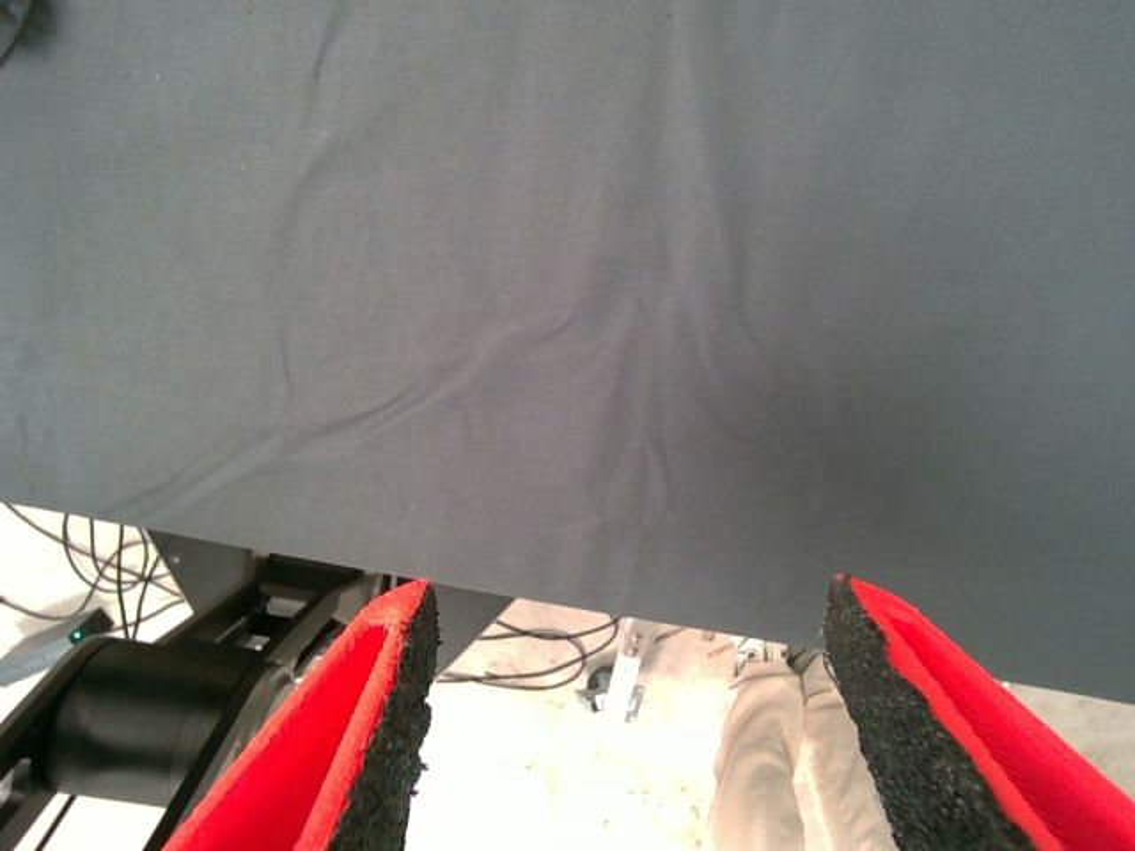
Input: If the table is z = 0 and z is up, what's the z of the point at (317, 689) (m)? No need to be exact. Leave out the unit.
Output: 0.22
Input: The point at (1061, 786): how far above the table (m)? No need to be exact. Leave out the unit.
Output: 0.23
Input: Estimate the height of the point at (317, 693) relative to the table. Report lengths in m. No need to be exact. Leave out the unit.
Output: 0.22
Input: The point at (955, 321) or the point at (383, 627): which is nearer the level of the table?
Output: point at (955, 321)
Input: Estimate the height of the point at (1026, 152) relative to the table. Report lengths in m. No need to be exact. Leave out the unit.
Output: 0.00
